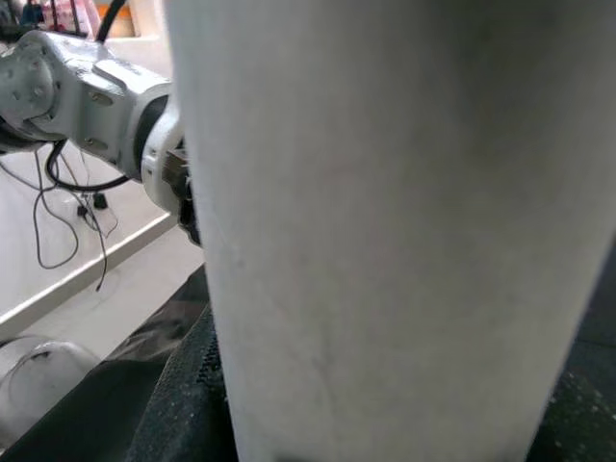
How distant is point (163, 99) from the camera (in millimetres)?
208

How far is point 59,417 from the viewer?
16.5 centimetres

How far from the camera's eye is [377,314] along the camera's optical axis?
0.166 ft

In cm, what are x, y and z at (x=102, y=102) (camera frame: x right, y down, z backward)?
(-11.3, -7.0, -21.3)

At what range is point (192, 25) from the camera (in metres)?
0.044

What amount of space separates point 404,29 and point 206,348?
0.059m

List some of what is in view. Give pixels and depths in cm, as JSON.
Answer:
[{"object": "leg", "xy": [384, 231], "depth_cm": 4.6}]

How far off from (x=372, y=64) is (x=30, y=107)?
248 millimetres

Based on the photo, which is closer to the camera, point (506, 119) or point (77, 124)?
point (506, 119)

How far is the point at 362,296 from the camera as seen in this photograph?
0.164 ft

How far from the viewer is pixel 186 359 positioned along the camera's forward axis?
6.8 centimetres

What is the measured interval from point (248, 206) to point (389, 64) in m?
0.023

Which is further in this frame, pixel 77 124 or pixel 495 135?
pixel 77 124

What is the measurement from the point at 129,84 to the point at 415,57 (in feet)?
0.695

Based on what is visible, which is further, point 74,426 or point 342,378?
point 74,426

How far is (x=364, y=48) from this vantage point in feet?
0.128

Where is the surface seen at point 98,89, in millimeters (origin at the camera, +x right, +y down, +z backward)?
(-115, -76, -212)

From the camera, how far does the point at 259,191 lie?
0.048 meters
